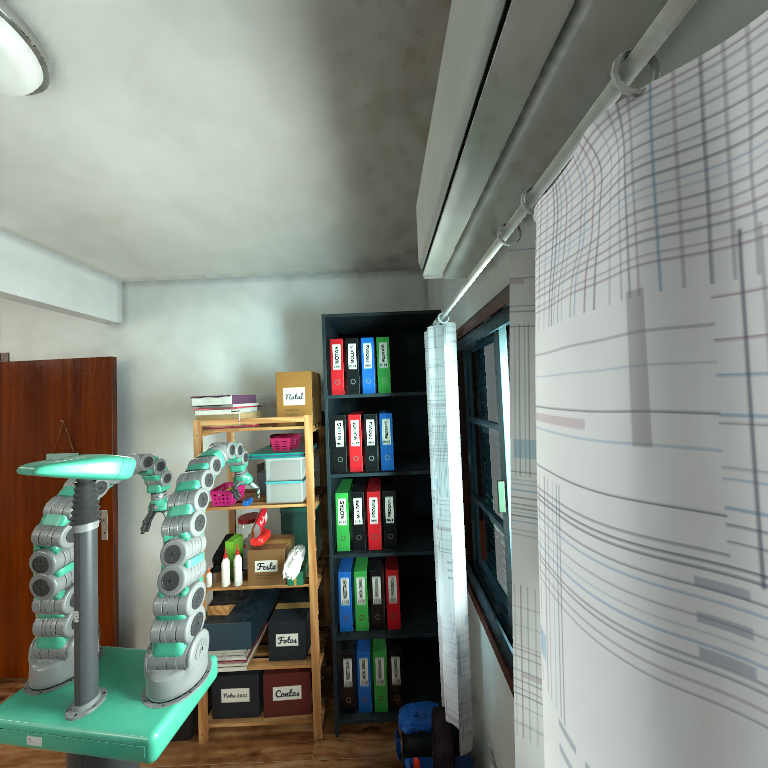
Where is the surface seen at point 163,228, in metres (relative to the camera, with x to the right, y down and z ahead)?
(-1.095, -0.772, 1.456)

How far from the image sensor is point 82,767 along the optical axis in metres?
0.84

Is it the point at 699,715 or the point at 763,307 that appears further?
the point at 699,715

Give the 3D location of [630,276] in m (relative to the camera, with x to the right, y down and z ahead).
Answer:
(0.233, -0.102, 0.278)

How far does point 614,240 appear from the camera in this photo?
29.0cm

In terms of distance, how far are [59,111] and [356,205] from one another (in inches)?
37.60

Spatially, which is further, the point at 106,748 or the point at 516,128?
the point at 106,748

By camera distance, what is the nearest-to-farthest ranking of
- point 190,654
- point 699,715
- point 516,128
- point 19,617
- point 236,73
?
1. point 699,715
2. point 516,128
3. point 236,73
4. point 190,654
5. point 19,617

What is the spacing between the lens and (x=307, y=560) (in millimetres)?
1648

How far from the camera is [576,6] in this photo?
31.4 cm

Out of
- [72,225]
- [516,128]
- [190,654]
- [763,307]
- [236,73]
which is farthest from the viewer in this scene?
[72,225]

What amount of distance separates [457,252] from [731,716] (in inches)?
34.98

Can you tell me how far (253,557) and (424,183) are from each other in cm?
184.5

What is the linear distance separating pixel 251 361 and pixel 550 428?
2.03 m

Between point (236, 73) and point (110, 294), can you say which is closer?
point (236, 73)

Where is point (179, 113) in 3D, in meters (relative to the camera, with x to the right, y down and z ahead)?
(-0.614, -0.812, 0.880)

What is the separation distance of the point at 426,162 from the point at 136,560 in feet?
9.25

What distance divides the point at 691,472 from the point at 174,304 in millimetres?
2586

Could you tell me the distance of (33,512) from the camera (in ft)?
6.36

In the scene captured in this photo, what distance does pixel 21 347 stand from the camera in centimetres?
204.9

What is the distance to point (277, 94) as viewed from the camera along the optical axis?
83.7 centimetres

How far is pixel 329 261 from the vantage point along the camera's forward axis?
1.88 metres

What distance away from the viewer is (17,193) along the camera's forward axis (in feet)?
3.87
